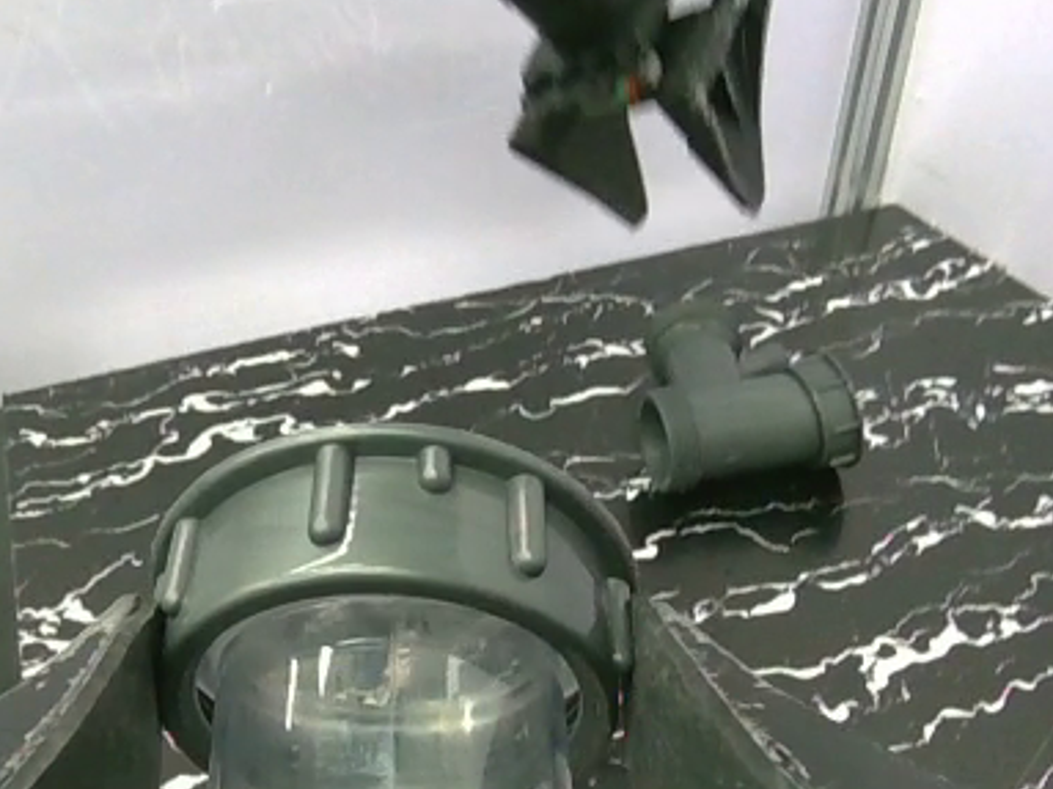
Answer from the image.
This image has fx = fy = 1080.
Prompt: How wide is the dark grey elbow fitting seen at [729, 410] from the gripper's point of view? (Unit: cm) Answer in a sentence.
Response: That'd be about 11.0 centimetres.

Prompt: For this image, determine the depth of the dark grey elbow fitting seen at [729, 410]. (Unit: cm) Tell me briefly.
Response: Around 57.9 centimetres.

